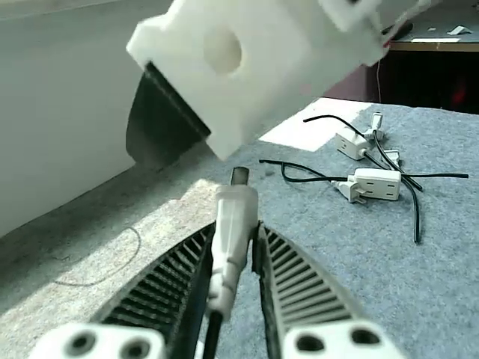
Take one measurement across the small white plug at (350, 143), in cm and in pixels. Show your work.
Real size ~ 3.6 cm
Edges: (344, 153), (357, 134)
Apparent size = sqrt((357 - 344)**2 + (153 - 134)**2) = 23 px
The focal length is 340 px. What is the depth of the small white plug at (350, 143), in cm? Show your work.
Depth = focal length * real size / apparent size = 340 * 3.6 / 23 = 53.2 cm
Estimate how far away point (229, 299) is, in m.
0.107
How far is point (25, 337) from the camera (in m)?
0.327
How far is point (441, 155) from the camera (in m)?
0.504
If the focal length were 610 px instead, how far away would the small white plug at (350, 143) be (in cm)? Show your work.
Depth = focal length * real size / apparent size = 610 * 3.6 / 23 = 95.5 cm
